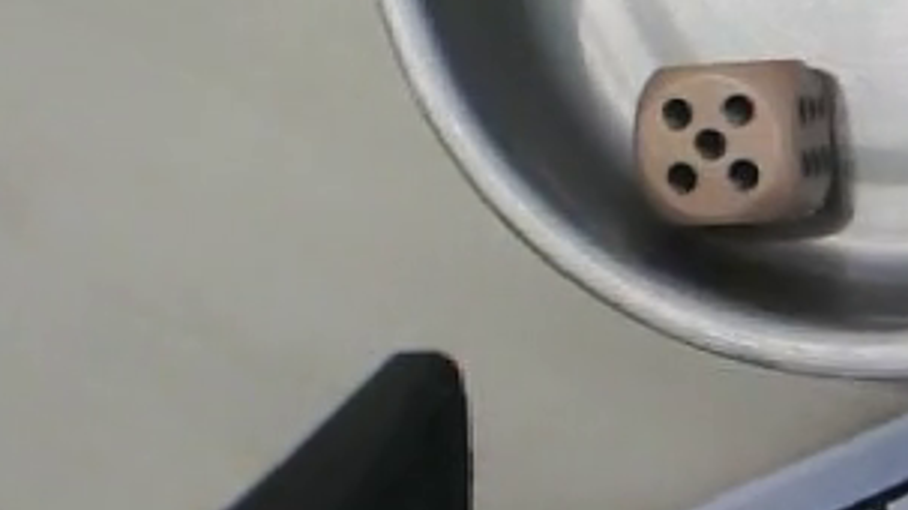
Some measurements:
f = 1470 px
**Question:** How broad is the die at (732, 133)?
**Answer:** 3.7 centimeters, roughly.

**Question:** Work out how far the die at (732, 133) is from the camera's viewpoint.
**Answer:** About 25.6 centimeters.

